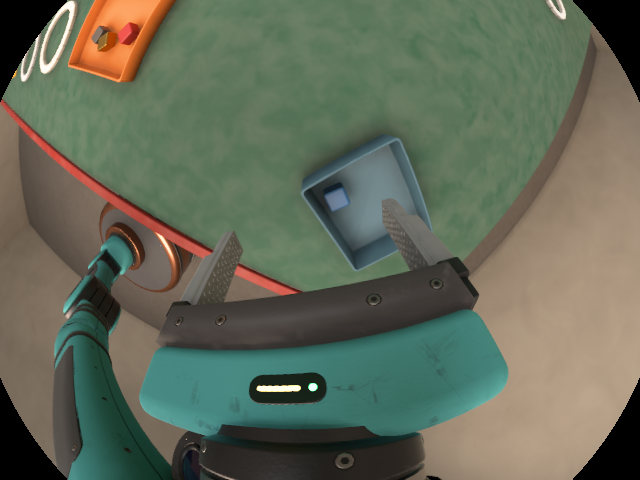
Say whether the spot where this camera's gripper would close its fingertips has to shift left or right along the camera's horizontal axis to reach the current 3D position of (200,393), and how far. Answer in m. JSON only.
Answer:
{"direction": "left", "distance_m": 0.023}

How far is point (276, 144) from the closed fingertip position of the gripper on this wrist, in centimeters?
21.2

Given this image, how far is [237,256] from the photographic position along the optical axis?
14.7cm

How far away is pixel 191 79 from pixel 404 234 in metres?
0.376

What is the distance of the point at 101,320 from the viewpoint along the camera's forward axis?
184mm

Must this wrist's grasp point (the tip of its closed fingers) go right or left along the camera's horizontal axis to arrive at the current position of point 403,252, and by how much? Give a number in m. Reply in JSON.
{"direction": "right", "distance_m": 0.057}

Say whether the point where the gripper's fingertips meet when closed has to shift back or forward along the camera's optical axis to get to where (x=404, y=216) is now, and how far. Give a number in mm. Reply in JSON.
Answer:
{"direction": "back", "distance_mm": 36}

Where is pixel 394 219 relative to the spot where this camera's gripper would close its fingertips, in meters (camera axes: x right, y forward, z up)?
(0.054, -0.031, 0.002)

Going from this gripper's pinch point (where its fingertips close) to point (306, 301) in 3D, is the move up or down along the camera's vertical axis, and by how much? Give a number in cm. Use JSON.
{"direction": "down", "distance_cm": 2.9}

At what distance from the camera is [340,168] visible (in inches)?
10.58

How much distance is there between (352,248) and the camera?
0.412 metres

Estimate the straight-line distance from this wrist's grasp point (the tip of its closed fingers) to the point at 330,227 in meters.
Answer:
0.194

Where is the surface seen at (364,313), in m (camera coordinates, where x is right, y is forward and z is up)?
(0.012, 0.055, -0.021)

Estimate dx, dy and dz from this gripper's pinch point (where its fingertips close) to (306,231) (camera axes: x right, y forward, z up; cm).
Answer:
(-1.6, 23.8, 0.6)

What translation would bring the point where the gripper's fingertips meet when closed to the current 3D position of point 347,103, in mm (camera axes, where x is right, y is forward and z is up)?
(50, 117, 196)

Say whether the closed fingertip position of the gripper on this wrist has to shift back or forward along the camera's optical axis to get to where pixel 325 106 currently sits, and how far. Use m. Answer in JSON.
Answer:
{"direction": "forward", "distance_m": 0.119}

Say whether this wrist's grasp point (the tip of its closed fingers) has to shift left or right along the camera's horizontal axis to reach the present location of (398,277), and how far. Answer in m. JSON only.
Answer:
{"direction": "right", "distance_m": 0.034}

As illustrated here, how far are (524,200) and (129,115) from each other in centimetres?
231.8

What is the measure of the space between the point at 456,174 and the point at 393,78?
0.701 feet

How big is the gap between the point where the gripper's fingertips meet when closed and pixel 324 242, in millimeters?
255
